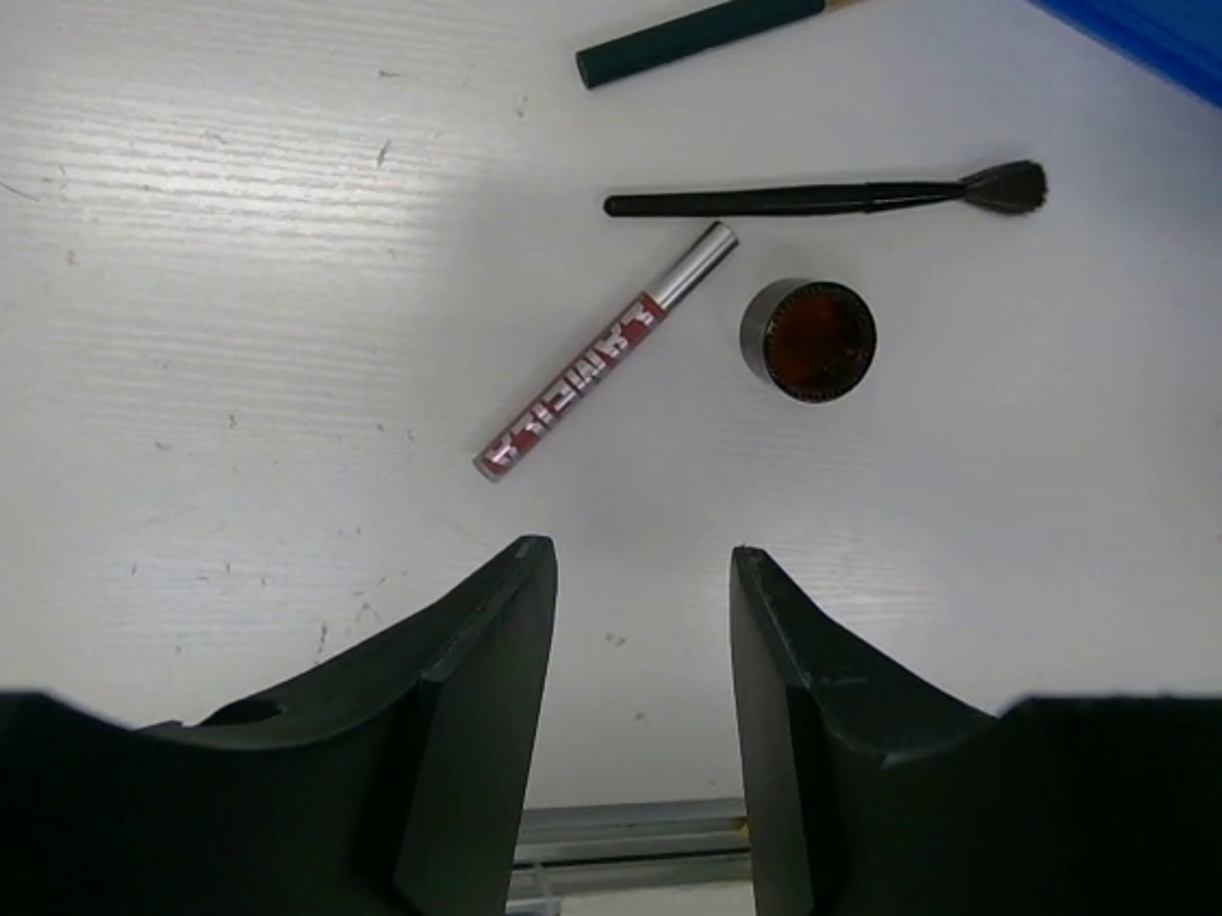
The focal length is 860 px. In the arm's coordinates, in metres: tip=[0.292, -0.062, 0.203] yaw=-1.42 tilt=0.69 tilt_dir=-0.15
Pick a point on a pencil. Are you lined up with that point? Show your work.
Pencil: pixel (736, 16)
Spot straight below the gripper: (540, 401)
Gap right in the picture ≈ 0.073 m
Gap up in the picture ≈ 0.138 m
Picture right, in the arm's axes = (cos(yaw), sin(yaw)) = (cos(-1.42), sin(-1.42)) = (0.150, -0.989)
Picture up, in the arm's axes = (-sin(yaw), cos(yaw)) = (0.989, 0.150)
Move = gap right * picture right + gap up * picture up = 0.073 * (0.150, -0.989) + 0.138 * (0.989, 0.150) = (0.147, -0.051) m
Target = tip + move = (0.292, -0.062) + (0.147, -0.051) = (0.439, -0.113) m
Length of the move = sqrt(0.147^2 + (-0.051)^2) = 0.156 m
Lined up (within 0.02 m)? 0.156 >= 0.02, so no
